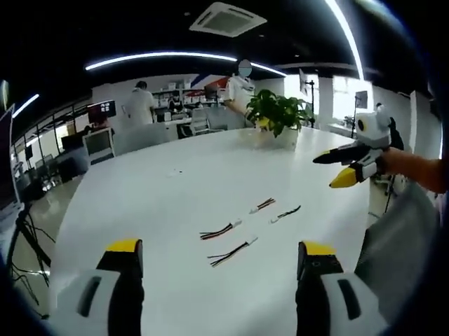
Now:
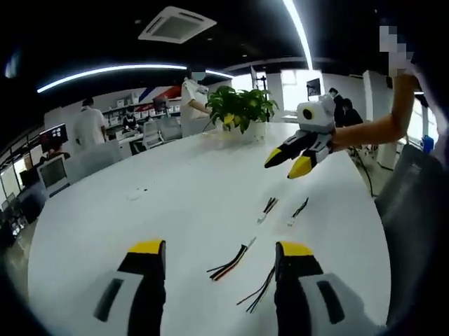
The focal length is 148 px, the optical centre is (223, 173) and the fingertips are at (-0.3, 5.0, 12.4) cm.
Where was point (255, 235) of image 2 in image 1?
[241, 219]
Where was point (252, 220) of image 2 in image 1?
[246, 209]
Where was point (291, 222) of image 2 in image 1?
[274, 220]
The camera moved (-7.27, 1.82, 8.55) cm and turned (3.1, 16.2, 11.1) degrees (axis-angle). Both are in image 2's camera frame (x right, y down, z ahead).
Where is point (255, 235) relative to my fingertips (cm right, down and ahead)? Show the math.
Same point in image 1: (241, 219)
Lens distortion: small
Without the rotation = (241, 219) rotated by (-3.1, -16.2, -11.1) degrees = (209, 227)
Disparity in x = 209 - 255 = -46 px
Pixels from centre = 209 - 223 = -14 px
Depth = (focal length * move right - pixels from centre * move ahead) / disparity = (148 * (-7.27) - (-14) * 8.55) / (-46) = (-1075.96 - (-119.7)) / (-46) = -956.26 / (-46) = 20.8 cm
Right of the camera ~ 4.8 cm
Down from the camera ~ 9.5 cm
From the fingertips = (right, down, depth) - fingertips = (4.8, 9.5, 20.8) - (-0.3, 5.0, 12.4) = (5.1, 4.5, 8.4) cm
Between the fingers? no
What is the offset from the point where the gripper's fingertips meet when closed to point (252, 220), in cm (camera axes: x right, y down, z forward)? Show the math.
Same point in image 1: (246, 209)
Lens distortion: small
Without the rotation = (246, 209) rotated by (-3.1, -16.2, -11.1) degrees = (211, 216)
Disparity in x = 211 - 252 = -41 px
Pixels from centre = 211 - 223 = -12 px
Depth = (focal length * move right - pixels from centre * move ahead) / disparity = (148 * (-7.27) - (-12) * 8.55) / (-41) = (-1075.96 - (-102.6)) / (-41) = -973.36 / (-41) = 23.7 cm
Right of the camera ~ 4.9 cm
Down from the camera ~ 8.0 cm
From the fingertips = (right, down, depth) - fingertips = (4.9, 8.0, 23.7) - (-0.3, 5.0, 12.4) = (5.2, 3.0, 11.3) cm
Between the fingers? no
